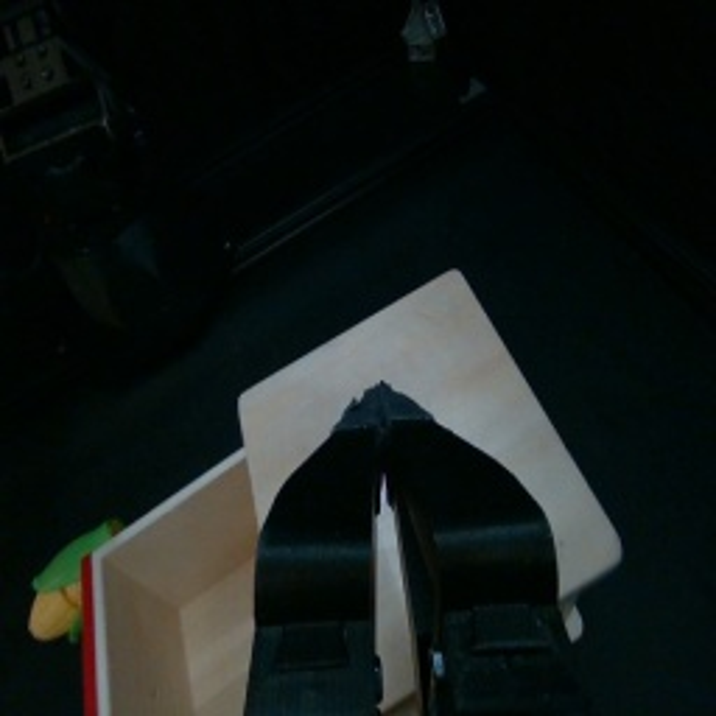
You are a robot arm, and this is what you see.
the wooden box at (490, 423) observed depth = 22 cm
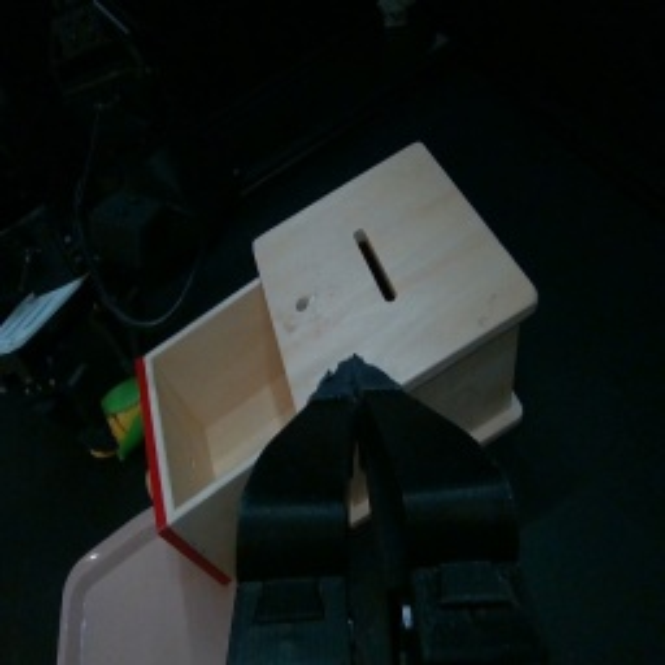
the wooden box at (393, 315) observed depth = 26 cm
